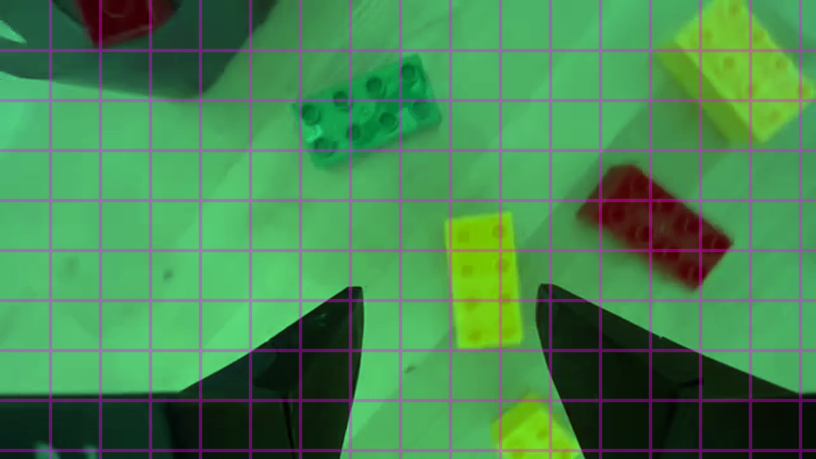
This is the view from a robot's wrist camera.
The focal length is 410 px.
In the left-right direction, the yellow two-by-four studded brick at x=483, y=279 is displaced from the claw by 2.3 centimeters to the right.
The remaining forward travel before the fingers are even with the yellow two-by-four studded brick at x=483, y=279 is 7.8 centimeters.
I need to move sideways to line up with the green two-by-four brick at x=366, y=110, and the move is 3.1 centimeters to the left.
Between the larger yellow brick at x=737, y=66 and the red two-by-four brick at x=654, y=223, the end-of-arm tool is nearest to the red two-by-four brick.
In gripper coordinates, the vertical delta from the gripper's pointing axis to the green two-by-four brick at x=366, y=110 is 4.4 centimeters up.
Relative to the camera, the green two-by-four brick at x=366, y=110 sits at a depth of 18.5 centimeters.
